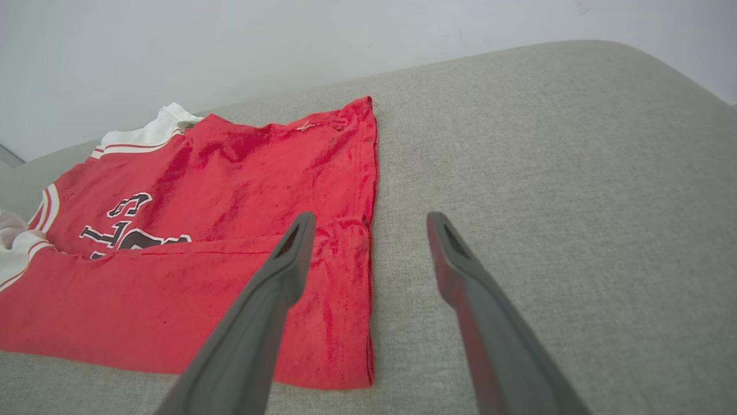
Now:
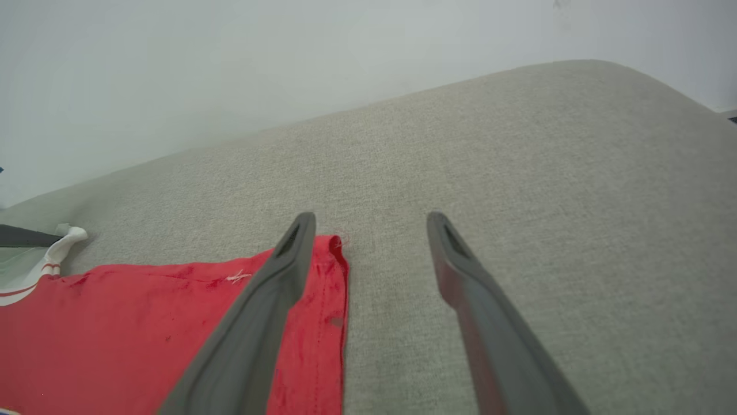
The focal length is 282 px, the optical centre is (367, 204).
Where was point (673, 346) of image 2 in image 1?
[640, 277]
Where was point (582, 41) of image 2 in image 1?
[599, 23]
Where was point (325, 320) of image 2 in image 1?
[344, 246]
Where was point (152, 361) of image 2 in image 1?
[195, 274]
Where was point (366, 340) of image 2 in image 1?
[379, 263]
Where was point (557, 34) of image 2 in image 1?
[575, 15]
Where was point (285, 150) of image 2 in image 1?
[307, 110]
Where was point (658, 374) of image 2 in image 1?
[624, 297]
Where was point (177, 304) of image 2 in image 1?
[214, 232]
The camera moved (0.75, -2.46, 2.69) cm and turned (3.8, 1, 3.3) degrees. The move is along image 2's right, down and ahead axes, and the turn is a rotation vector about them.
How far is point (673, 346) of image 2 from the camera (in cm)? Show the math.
Match in image 1: (640, 277)
Lens distortion: too large to triangulate
Depth by eye ≈ 12.3 cm
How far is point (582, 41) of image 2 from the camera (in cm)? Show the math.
Match in image 1: (599, 23)
Lens distortion: too large to triangulate
Depth by eye ≈ 47.2 cm
